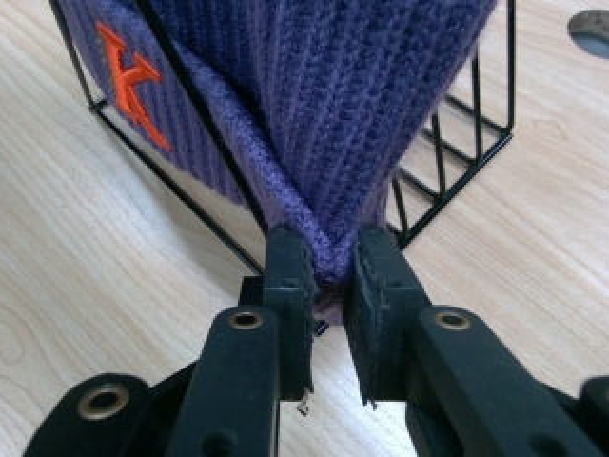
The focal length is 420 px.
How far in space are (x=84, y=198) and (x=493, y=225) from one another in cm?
21.5

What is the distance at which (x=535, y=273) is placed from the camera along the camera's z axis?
0.202 metres

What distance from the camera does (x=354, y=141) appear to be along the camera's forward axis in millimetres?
86

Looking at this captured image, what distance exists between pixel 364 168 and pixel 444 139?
163mm

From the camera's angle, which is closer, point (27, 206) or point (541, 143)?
point (27, 206)

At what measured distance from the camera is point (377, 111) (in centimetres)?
8.2

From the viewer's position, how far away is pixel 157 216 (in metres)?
0.213

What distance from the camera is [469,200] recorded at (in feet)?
0.719

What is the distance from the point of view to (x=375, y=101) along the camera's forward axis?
3.15 inches

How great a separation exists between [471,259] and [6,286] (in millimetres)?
227

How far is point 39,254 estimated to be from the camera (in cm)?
20.3

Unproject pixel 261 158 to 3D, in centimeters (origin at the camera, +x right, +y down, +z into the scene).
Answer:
(-1.1, -1.8, 10.5)

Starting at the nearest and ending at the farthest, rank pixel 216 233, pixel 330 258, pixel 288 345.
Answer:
1. pixel 288 345
2. pixel 330 258
3. pixel 216 233

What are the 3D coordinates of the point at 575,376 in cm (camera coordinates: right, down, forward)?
(11.7, 6.4, 18.1)

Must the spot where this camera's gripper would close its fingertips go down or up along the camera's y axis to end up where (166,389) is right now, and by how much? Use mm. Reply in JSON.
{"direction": "down", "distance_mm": 19}

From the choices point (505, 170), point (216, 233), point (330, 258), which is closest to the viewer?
point (330, 258)

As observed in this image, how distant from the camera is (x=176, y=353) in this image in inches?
7.20

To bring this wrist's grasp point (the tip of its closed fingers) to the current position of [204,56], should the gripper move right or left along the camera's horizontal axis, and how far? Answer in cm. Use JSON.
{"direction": "left", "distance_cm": 3.9}

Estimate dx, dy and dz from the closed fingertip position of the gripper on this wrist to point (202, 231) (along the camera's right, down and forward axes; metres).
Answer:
(-0.057, -0.005, 0.097)

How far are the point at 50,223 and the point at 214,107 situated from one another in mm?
137

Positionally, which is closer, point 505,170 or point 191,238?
point 191,238

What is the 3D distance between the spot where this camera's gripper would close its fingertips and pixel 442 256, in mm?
112

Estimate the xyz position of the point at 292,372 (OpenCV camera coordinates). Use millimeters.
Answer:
(-2, 27, 77)

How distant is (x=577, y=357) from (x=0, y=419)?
0.250 metres

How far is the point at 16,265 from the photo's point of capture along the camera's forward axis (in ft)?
0.656

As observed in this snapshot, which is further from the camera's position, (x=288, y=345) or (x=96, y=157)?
(x=96, y=157)

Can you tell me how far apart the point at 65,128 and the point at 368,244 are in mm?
222
